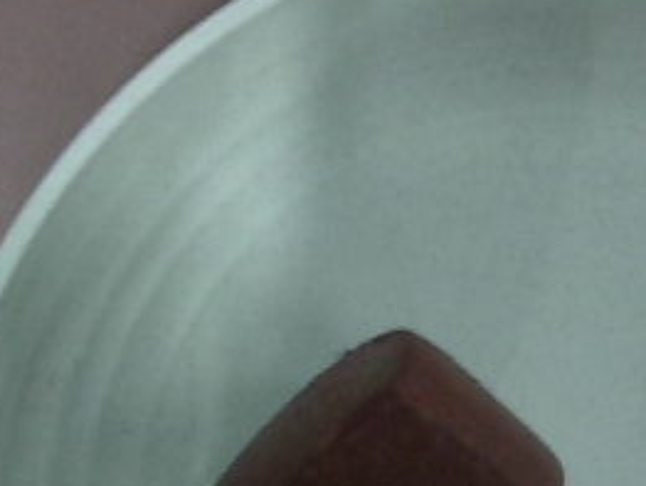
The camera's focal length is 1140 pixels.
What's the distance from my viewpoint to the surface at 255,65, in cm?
16.8
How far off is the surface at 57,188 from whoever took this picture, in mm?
157
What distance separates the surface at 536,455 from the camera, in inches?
6.4
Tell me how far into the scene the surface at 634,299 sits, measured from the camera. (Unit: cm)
19.6
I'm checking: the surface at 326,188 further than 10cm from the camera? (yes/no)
Yes
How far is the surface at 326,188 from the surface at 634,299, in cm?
5.7
